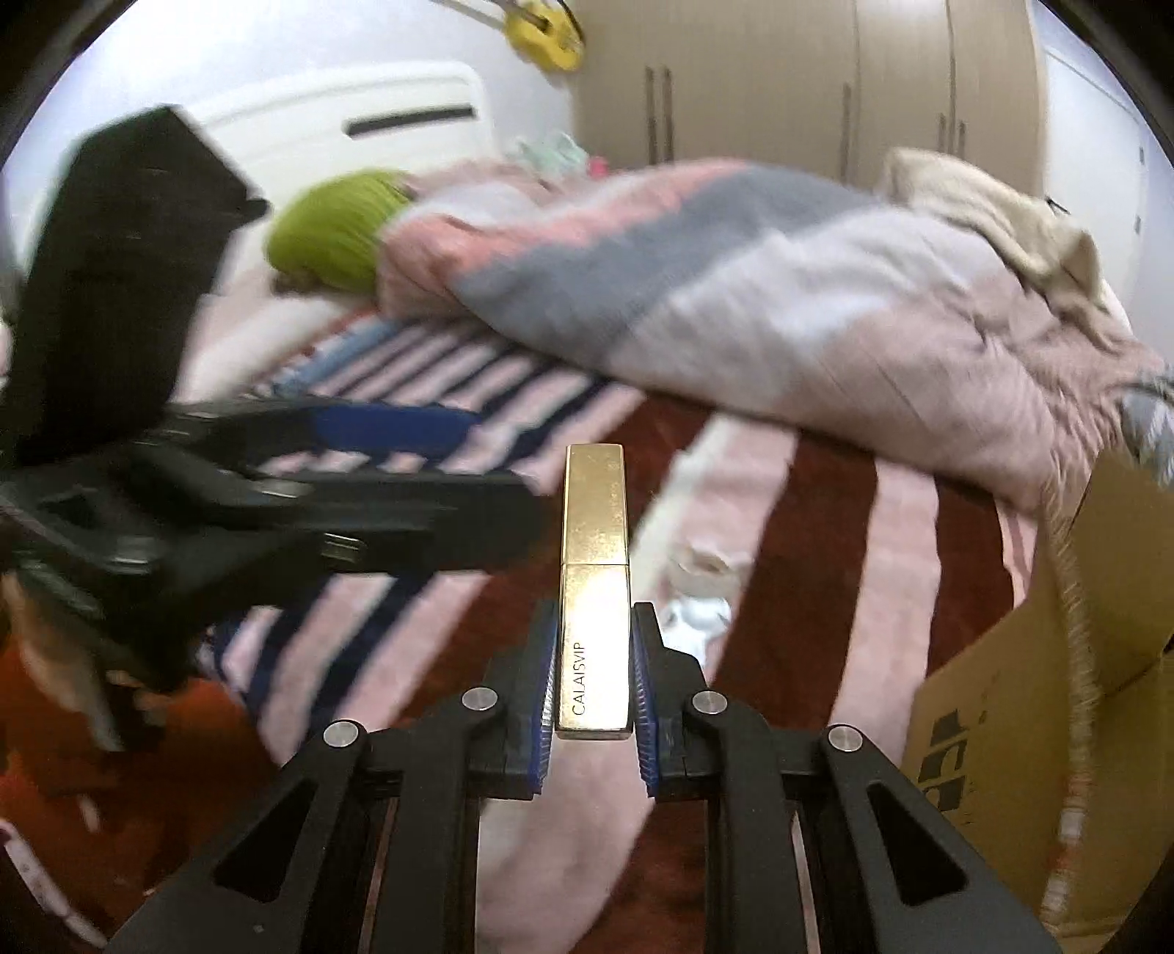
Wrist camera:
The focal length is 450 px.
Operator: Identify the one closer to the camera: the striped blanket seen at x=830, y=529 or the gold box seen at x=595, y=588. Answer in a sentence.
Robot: In this photo, of the striped blanket seen at x=830, y=529 and the gold box seen at x=595, y=588, the one closer to the camera is the gold box.
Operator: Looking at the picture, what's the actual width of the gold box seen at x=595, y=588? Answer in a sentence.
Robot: The gold box seen at x=595, y=588 has a width of 0.7 inches.
